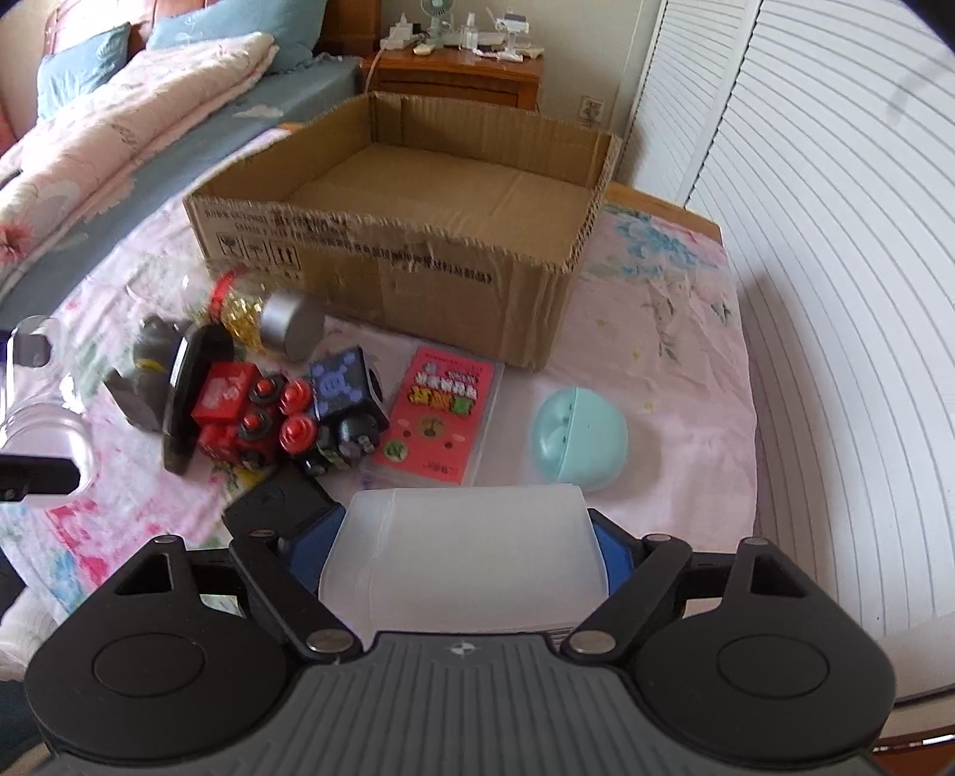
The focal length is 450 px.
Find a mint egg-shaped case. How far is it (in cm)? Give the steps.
Pixel: (579, 436)
Endpoints: (531, 425), (627, 450)
Size in pixels = √((627 - 531)² + (450 - 425)²) = 99 px
Physical size ≈ 5.2 cm
Distance = focal length × physical size / size in pixels = 450 × 5.2 / 99 = 23.6 cm
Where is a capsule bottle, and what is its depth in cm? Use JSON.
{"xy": [263, 317], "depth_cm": 22.4}
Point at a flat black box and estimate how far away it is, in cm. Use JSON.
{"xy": [281, 502], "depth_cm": 19.8}
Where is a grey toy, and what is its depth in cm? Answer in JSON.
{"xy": [144, 370], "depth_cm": 19.8}
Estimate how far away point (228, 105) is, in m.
0.745
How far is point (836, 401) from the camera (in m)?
0.298
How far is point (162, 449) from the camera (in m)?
0.214
